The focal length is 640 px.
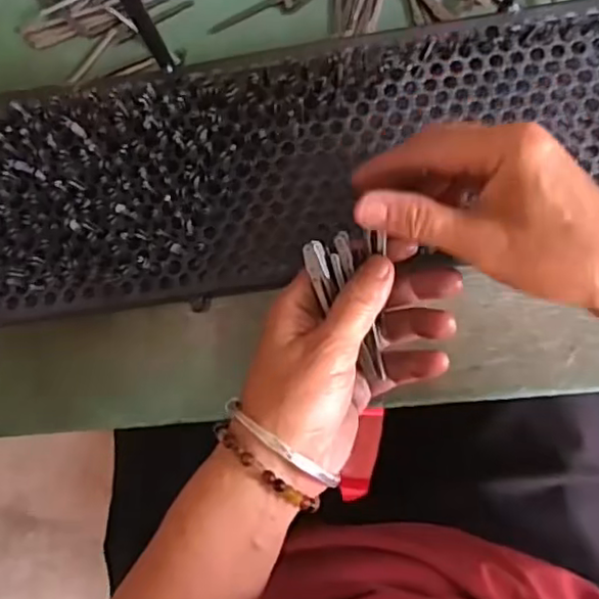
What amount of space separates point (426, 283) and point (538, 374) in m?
0.151

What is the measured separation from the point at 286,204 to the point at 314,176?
0.92 inches

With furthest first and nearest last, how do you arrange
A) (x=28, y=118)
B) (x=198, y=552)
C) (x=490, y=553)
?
(x=490, y=553), (x=28, y=118), (x=198, y=552)

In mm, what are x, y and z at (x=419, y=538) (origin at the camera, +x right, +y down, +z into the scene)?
(72, 146, 437)

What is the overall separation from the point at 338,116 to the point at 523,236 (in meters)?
0.138

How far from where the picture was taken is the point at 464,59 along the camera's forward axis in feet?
1.246

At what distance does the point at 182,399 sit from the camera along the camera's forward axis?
442 mm

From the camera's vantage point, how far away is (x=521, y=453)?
48.2 cm

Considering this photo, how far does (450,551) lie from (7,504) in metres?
0.906

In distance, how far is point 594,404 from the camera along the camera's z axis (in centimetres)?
48.4

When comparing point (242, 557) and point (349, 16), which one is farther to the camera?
point (349, 16)

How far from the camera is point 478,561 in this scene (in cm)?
40.9

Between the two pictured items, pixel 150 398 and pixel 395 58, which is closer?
pixel 395 58

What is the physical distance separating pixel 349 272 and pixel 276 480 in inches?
4.22

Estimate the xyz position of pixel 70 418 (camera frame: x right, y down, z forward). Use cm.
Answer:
(-16.3, 8.3, 45.7)

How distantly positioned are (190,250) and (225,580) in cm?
17.1

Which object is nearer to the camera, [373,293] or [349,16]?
[373,293]

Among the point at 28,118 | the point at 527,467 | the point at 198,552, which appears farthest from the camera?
the point at 527,467

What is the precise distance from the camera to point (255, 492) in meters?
0.303

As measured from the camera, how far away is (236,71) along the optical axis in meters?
0.376

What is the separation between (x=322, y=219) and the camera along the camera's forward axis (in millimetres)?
369

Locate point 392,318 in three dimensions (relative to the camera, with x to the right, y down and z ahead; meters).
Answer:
(0.048, 0.008, 0.352)

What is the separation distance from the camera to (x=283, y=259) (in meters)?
0.373
